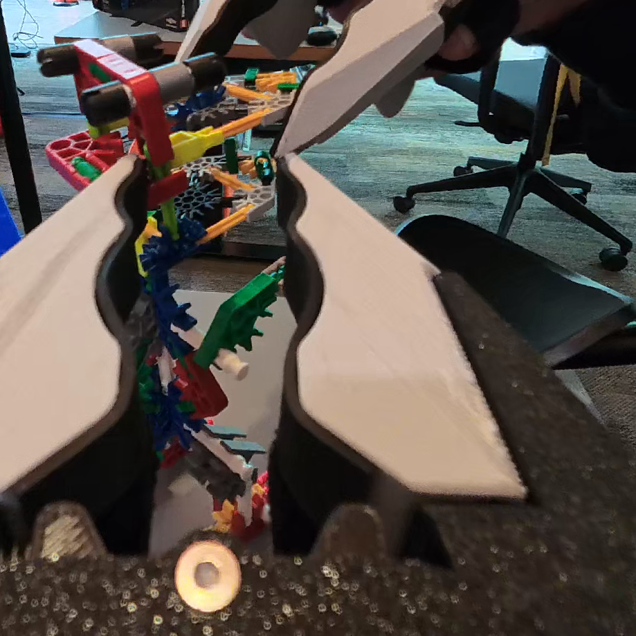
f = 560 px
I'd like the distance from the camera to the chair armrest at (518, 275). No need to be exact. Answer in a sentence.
It's 29 centimeters away.

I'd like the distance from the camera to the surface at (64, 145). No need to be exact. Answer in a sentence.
It's 16 centimeters away.

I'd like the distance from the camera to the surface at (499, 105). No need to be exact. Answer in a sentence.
It's 154 centimeters away.

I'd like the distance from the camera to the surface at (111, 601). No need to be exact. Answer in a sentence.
It's 5 centimeters away.

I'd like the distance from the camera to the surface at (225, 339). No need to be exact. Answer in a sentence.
It's 19 centimeters away.

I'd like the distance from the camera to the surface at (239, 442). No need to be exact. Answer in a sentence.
It's 26 centimeters away.

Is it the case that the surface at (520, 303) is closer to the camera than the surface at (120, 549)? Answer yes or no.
No.

